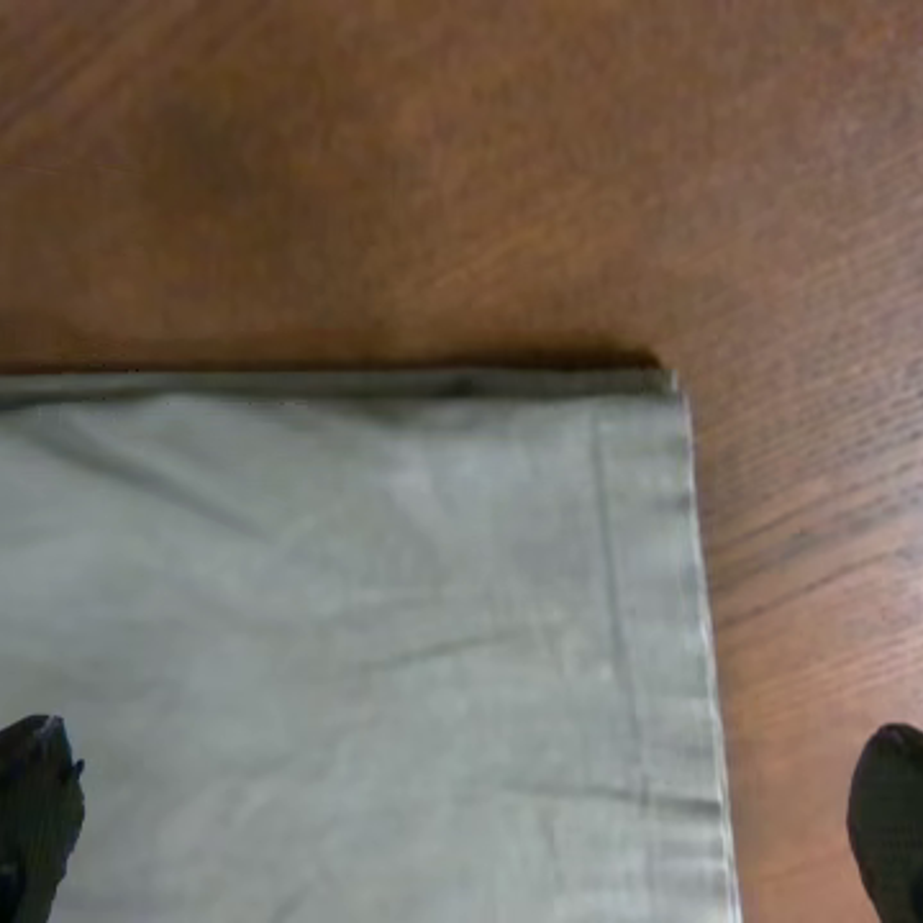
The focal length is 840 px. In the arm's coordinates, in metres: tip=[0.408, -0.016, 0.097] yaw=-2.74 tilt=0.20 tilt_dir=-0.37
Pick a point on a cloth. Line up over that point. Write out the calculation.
Cloth: at (332, 585)
Spot straight below the gripper: (531, 477)
Error right in the image ≈ -0.051 m
Error up in the image ≈ -0.033 m
Image right, in the arm's axes = (cos(yaw), sin(yaw)) = (cos(-2.74), sin(-2.74)) = (-0.920, -0.391)
Image up, in the arm's axes = (-sin(yaw), cos(yaw)) = (0.391, -0.920)
Move = error right · image right + error up · image up = -0.051 · (-0.920, -0.391) + (-0.033) · (0.391, -0.920) = (0.034, 0.050) m
New position = tip + move = (0.408, -0.016) + (0.034, 0.050) = (0.442, 0.034) m
Distance to move = √(0.034² + 0.050²) = 0.060 m
Already lined up (within 0.02 m)? 0.060 ≥ 0.02, so no
